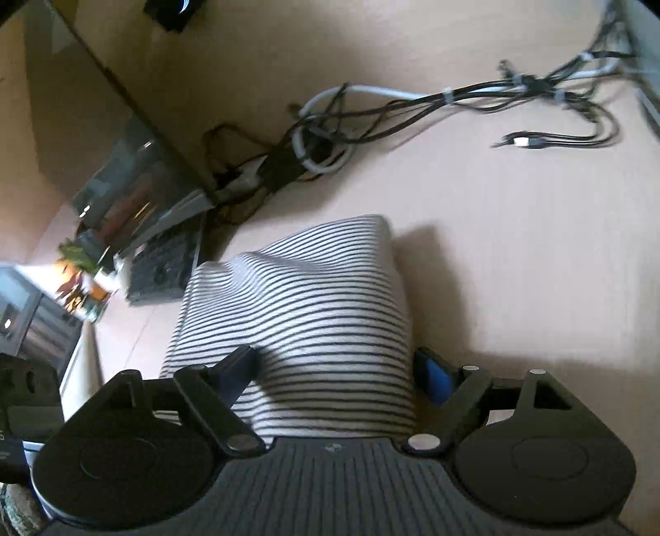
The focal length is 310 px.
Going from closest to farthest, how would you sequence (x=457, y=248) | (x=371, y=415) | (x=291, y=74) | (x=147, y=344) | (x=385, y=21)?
(x=371, y=415) → (x=457, y=248) → (x=385, y=21) → (x=291, y=74) → (x=147, y=344)

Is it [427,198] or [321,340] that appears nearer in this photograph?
[321,340]

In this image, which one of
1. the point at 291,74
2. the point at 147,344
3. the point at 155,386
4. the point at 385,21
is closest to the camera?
the point at 155,386

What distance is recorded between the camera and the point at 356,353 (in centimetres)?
11.3

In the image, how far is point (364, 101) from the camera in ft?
1.01

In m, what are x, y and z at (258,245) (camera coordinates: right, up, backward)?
(-0.094, 0.044, -0.361)

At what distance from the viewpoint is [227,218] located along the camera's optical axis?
47.2 cm

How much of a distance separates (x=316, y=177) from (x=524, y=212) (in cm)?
26.2

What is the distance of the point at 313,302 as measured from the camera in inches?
5.08

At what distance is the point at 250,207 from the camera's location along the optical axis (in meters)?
0.44

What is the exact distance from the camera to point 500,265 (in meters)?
0.16

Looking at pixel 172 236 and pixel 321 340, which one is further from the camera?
pixel 172 236

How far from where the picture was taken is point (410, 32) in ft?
0.75

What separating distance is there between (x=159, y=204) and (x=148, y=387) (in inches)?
12.14

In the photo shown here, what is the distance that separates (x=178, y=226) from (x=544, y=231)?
1.546ft

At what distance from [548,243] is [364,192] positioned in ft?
0.59

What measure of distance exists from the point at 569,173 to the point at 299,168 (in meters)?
0.32

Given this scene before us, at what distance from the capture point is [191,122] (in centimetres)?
43.3

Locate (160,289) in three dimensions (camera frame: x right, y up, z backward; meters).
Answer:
(-0.283, -0.012, -0.438)

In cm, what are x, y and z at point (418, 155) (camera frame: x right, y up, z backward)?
(7.7, 12.1, -26.8)

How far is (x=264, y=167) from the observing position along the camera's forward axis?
0.42 m

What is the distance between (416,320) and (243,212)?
355 millimetres

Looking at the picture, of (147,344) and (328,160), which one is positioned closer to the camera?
(328,160)
